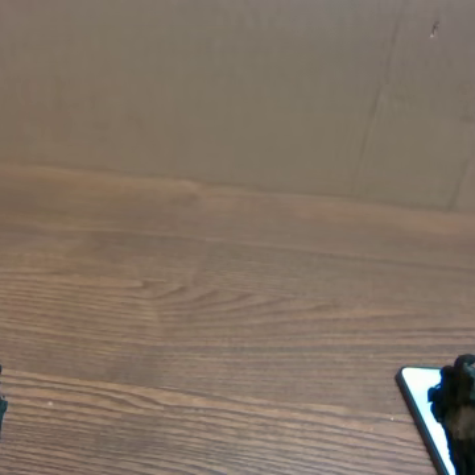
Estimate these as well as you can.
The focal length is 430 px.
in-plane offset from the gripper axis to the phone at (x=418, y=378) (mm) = right by 159, down by 162
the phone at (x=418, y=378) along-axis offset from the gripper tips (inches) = 6.7
